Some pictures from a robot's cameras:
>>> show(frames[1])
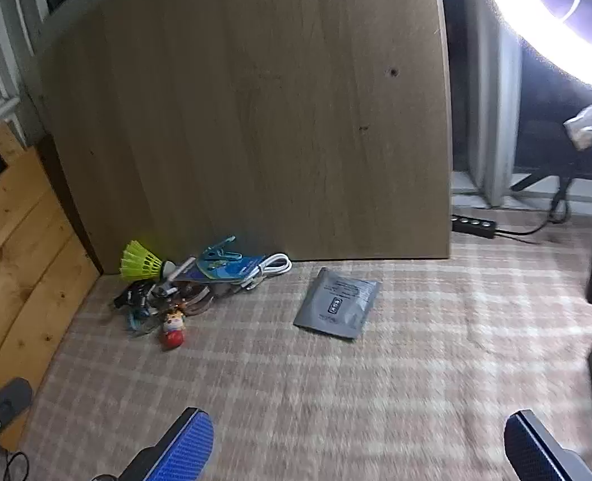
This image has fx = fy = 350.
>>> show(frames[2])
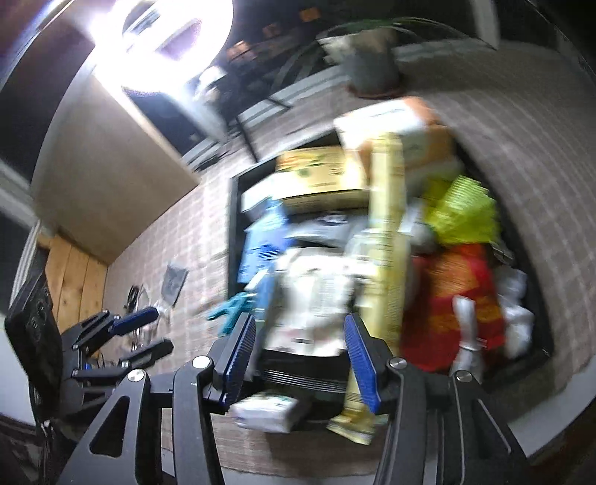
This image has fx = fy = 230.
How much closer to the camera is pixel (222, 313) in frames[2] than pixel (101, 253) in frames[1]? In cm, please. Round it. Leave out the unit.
29
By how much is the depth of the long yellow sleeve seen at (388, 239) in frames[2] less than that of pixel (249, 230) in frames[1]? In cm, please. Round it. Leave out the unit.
28
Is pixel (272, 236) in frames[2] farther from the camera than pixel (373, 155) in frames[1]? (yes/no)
no
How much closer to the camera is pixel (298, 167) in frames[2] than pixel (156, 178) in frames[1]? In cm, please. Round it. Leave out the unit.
16
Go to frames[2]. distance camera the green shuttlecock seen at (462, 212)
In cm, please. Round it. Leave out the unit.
15
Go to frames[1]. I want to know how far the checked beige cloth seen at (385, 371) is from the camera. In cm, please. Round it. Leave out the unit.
28
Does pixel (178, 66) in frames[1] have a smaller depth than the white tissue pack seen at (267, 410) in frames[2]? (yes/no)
no
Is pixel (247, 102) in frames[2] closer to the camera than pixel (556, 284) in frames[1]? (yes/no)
no
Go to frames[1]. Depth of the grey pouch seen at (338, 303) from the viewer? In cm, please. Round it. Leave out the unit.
35
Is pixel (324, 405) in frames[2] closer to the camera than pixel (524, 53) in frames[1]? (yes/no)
yes
